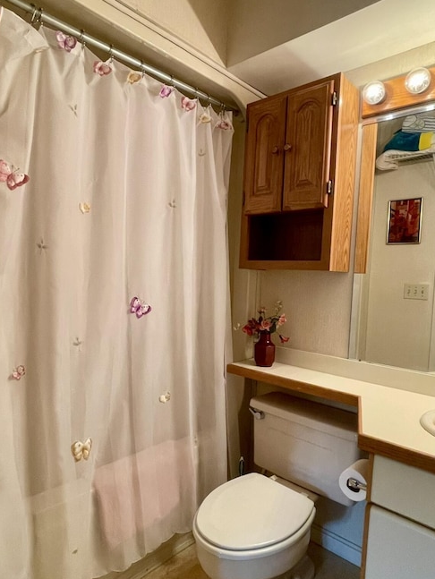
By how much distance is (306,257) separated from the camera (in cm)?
182

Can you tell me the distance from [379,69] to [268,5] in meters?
0.53

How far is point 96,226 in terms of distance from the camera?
132 cm

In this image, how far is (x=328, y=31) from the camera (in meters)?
1.39

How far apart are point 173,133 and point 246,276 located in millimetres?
792

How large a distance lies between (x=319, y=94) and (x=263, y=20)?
1.19ft

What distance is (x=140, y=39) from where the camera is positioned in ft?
4.44

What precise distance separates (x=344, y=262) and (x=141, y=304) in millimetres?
868

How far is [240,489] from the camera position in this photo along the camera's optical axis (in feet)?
4.75

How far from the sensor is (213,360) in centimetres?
175

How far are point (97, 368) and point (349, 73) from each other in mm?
1633

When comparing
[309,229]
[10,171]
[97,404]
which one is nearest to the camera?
[10,171]

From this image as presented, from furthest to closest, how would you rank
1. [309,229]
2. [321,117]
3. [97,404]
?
[309,229] > [321,117] > [97,404]

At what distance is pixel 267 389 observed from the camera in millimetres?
2023

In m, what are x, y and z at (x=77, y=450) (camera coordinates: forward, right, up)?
(1.25, -0.48, -0.55)

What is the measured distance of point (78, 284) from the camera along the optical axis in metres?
1.24

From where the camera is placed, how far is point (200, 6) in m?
1.53

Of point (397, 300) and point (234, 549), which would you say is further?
point (397, 300)

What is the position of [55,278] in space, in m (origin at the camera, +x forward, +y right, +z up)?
(1.18, -0.51, 0.03)

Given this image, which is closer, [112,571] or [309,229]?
[112,571]

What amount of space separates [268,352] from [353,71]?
4.28 feet

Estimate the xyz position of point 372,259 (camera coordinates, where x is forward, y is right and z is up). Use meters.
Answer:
(1.61, 0.66, 0.12)

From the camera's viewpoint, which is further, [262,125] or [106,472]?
[262,125]
